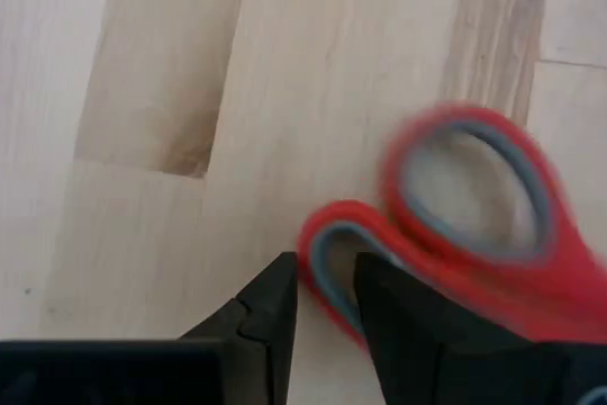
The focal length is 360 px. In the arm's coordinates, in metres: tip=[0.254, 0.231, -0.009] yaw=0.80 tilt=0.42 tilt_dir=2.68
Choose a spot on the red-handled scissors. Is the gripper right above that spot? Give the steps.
Red-handled scissors: at (469, 241)
Spot straight below the gripper: (325, 265)
Gap right in the picture ≈ 0.040 m
Gap up in the picture ≈ 0.007 m
Picture right, in the arm's axes = (cos(yaw), sin(yaw)) = (cos(0.80), sin(0.80)) = (0.697, 0.717)
Picture up, in the arm's axes = (-sin(yaw), cos(yaw)) = (-0.717, 0.697)
Move = gap right × picture right + gap up × picture up = 0.040 × (0.697, 0.717) + 0.007 × (-0.717, 0.697) = (0.023, 0.034) m
New position = tip + move = (0.254, 0.231) + (0.023, 0.034) = (0.277, 0.265) m
Distance to move = √(0.023² + 0.034²) = 0.041 m
Lined up (within 0.02 m)? 0.041 ≥ 0.02, so no
